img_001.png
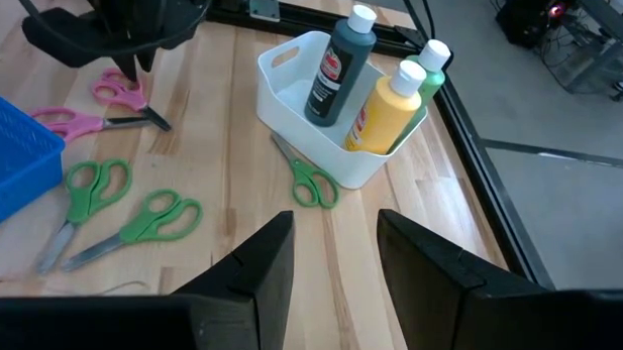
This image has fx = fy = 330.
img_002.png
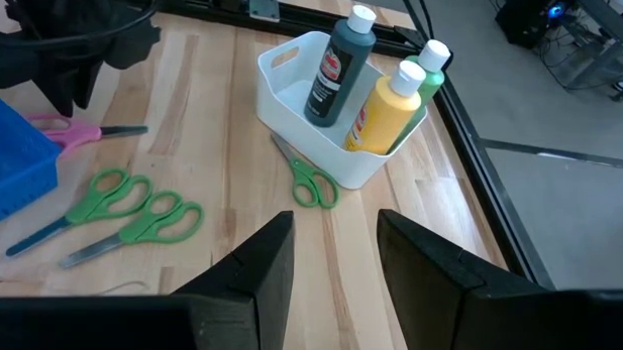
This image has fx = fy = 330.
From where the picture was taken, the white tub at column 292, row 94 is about 48.2 centimetres away.
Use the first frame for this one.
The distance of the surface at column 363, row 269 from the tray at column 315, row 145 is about 15.1 centimetres.
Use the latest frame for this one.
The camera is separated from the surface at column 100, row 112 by 37.7 centimetres.
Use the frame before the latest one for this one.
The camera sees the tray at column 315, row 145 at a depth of 39.5 centimetres.
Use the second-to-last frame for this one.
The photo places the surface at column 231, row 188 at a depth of 36.9 centimetres.
